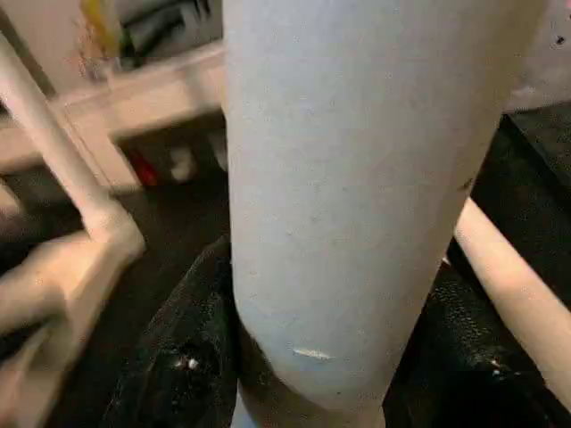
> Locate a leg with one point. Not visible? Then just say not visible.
column 357, row 178
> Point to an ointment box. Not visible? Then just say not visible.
not visible
